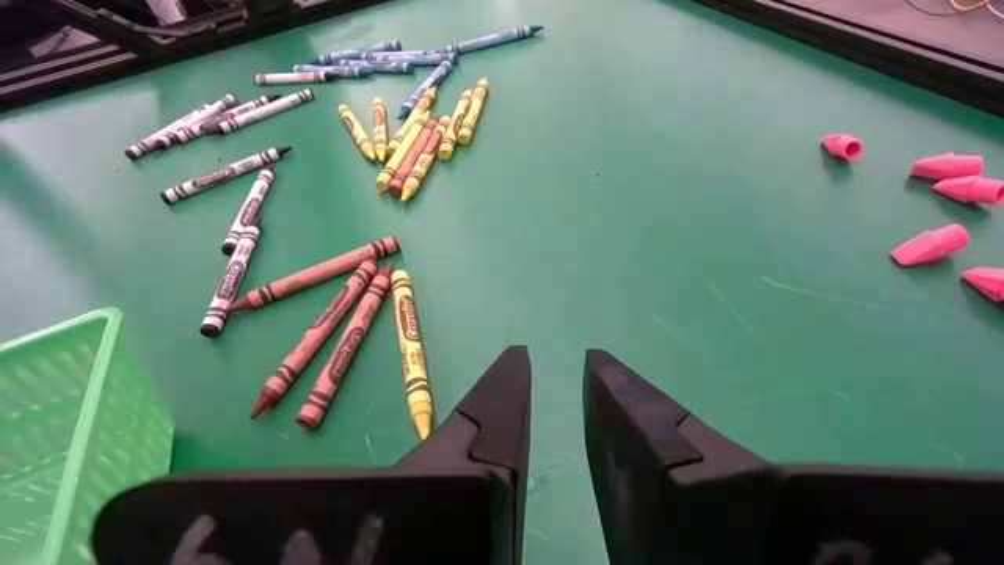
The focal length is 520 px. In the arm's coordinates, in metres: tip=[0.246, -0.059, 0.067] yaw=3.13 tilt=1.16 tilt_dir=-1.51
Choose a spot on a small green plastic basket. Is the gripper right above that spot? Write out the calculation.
Small green plastic basket: at (85, 418)
Going straight down, the gripper lands at: (586, 531)
Error right in the picture ≈ -0.144 m
Error up in the picture ≈ 0.017 m
Picture right, in the arm's axes = (cos(yaw), sin(yaw)) = (cos(3.13), sin(3.13)) = (-1.000, 0.012)
Picture up, in the arm's axes = (-sin(yaw), cos(yaw)) = (-0.012, -1.000)
Move = error right × picture right + error up × picture up = -0.144 × (-1.000, 0.012) + 0.017 × (-0.012, -1.000) = (0.144, -0.019) m
Target = tip + move = (0.246, -0.059) + (0.144, -0.019) = (0.390, -0.078) m
Length of the move = √(0.144² + (-0.019)²) = 0.145 m
Lined up (within 0.02 m)? 0.145 ≥ 0.02, so no
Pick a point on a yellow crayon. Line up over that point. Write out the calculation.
Yellow crayon: at (410, 338)
Going straight down, the gripper lands at: (586, 531)
Error right in the picture ≈ -0.069 m
Error up in the picture ≈ 0.084 m
Picture right, in the arm's axes = (cos(yaw), sin(yaw)) = (cos(3.13), sin(3.13)) = (-1.000, 0.012)
Picture up, in the arm's axes = (-sin(yaw), cos(yaw)) = (-0.012, -1.000)
Move = error right × picture right + error up × picture up = -0.069 × (-1.000, 0.012) + 0.084 × (-0.012, -1.000) = (0.068, -0.085) m
Target = tip + move = (0.246, -0.059) + (0.068, -0.085) = (0.314, -0.144) m
Length of the move = √(0.068² + (-0.085)²) = 0.109 m
Lined up already (within 0.02 m)? 0.109 ≥ 0.02, so no
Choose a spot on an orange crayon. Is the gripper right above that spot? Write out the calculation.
Orange crayon: at (284, 377)
Going straight down, the gripper lands at: (586, 531)
Error right in the picture ≈ -0.123 m
Error up in the picture ≈ 0.068 m
Picture right, in the arm's axes = (cos(yaw), sin(yaw)) = (cos(3.13), sin(3.13)) = (-1.000, 0.012)
Picture up, in the arm's axes = (-sin(yaw), cos(yaw)) = (-0.012, -1.000)
Move = error right × picture right + error up × picture up = -0.123 × (-1.000, 0.012) + 0.068 × (-0.012, -1.000) = (0.122, -0.069) m
Target = tip + move = (0.246, -0.059) + (0.122, -0.069) = (0.368, -0.128) m
Length of the move = √(0.122² + (-0.069)²) = 0.140 m
Lined up (within 0.02 m)? 0.140 ≥ 0.02, so no
